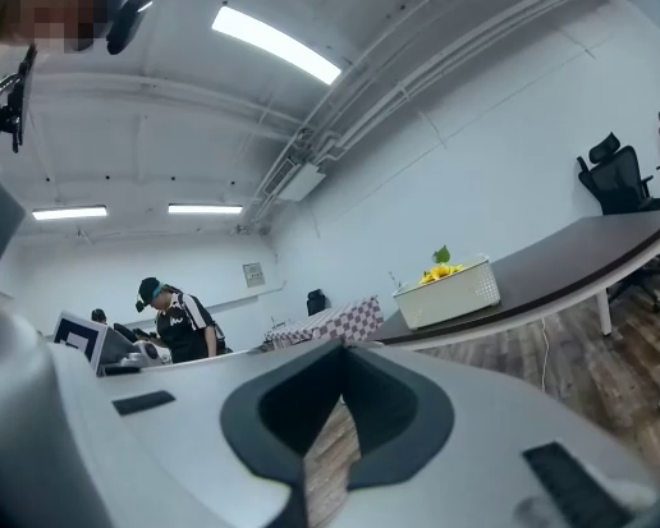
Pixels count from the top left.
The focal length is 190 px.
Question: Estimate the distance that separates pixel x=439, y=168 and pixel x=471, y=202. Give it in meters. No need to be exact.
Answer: around 0.57 m

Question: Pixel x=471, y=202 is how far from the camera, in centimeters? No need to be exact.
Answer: around 176 cm

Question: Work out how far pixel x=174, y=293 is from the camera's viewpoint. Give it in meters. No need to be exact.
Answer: around 1.26 m

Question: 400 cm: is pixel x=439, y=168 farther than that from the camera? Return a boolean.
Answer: false

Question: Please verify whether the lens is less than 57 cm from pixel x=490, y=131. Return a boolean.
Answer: false

